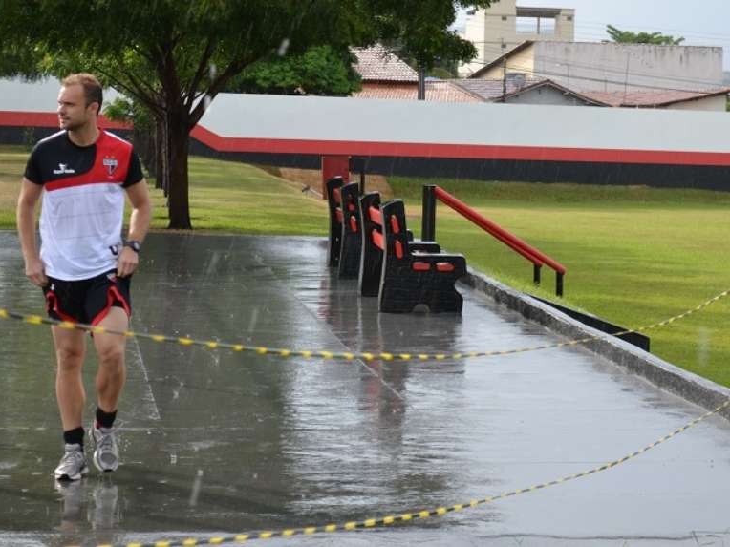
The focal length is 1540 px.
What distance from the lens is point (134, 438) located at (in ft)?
26.4

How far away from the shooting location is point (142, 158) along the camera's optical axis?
58.6m

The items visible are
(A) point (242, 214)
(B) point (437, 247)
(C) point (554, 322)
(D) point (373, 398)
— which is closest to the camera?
(D) point (373, 398)

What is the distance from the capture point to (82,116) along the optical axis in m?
7.00

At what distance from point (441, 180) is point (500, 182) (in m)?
2.37

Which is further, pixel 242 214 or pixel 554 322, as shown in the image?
pixel 242 214

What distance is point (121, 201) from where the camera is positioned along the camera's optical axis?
7243 millimetres

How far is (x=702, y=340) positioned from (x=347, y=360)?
221 inches

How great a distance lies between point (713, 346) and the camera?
15021mm

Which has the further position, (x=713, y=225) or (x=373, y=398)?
(x=713, y=225)

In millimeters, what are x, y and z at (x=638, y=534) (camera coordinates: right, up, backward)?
(1099, -1047, -6195)

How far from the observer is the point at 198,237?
80.4 feet

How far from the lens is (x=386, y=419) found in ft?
28.7

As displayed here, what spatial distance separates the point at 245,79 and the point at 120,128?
1454 centimetres

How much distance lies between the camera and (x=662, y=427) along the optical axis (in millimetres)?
8585

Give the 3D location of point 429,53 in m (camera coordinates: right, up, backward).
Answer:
(1.25, 4.27, -29.97)

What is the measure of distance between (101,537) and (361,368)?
4.86 m

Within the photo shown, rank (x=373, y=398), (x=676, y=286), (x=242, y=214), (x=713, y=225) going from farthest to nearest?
(x=713, y=225) → (x=242, y=214) → (x=676, y=286) → (x=373, y=398)

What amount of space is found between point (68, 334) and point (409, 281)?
22.9ft

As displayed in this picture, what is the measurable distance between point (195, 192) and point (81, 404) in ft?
113

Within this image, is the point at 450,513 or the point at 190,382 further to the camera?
the point at 190,382

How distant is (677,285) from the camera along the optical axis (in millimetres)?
21966

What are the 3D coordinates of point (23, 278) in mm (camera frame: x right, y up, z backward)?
(-3703, -52, -16737)
